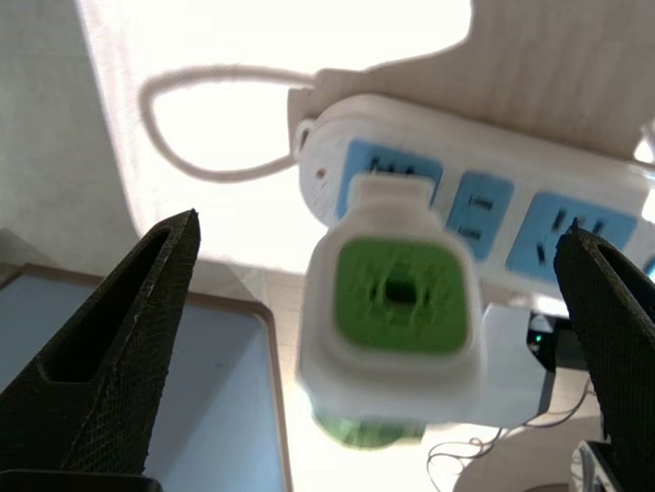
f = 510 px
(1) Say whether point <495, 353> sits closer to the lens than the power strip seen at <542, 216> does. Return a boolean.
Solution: False
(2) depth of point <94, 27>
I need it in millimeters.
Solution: Around 226 millimeters.
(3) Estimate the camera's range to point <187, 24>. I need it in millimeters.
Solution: Around 214 millimeters.
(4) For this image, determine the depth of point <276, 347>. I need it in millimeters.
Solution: Around 1428 millimeters.
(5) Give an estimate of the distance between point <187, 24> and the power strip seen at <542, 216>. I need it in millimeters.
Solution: Around 159 millimeters.
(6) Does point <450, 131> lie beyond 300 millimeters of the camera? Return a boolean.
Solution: False
